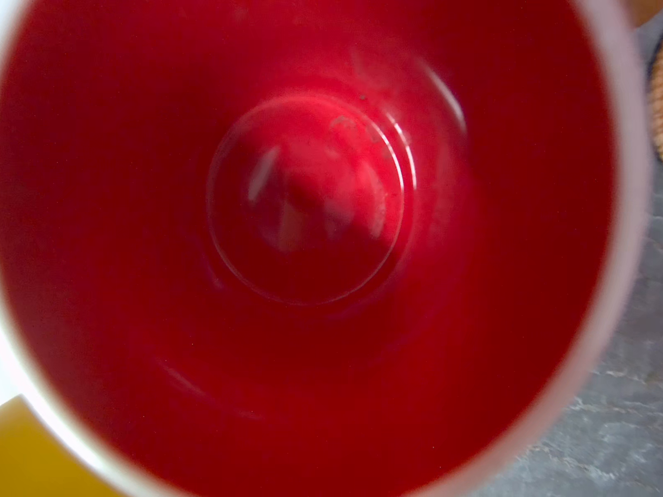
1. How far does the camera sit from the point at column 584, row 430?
Looks like 18.9 centimeters.
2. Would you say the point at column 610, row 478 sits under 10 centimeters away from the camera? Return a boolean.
False
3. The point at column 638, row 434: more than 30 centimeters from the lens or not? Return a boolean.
False
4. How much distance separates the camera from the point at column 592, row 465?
I'd estimate 19.3 centimeters.
